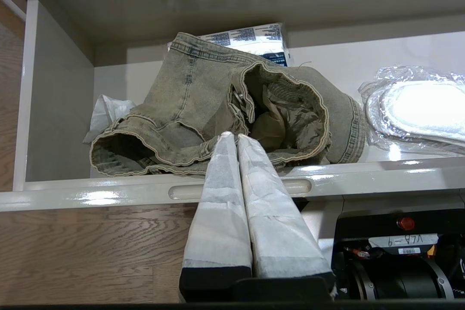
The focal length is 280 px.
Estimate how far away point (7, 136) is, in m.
0.936
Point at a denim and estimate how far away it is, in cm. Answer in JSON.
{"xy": [245, 106], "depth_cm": 26.8}
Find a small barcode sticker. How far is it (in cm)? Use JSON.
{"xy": [410, 250], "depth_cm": 54.9}
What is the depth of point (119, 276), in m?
0.824
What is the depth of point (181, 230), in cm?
82.7
